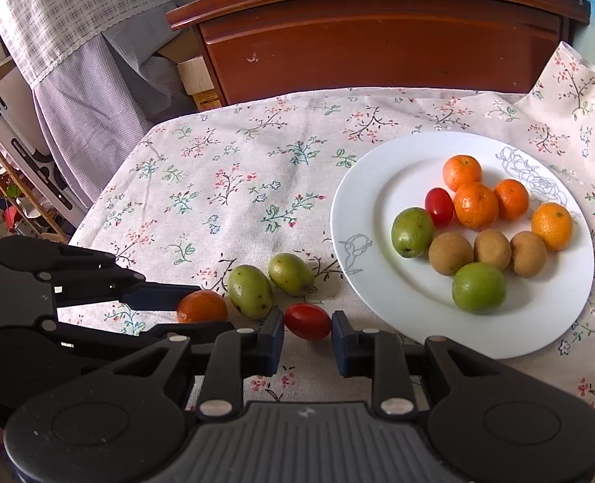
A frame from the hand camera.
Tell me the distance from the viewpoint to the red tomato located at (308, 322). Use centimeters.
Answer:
I'd say 14.2 centimeters.
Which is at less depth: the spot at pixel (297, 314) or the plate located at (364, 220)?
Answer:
The spot at pixel (297, 314).
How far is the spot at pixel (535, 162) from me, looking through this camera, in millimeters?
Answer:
Depth: 205 millimeters.
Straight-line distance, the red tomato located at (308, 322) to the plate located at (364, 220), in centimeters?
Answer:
It comes to 9.8 centimeters.
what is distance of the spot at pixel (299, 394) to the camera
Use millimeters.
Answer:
Estimated at 158 millimeters.
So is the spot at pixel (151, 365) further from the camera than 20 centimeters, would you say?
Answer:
no
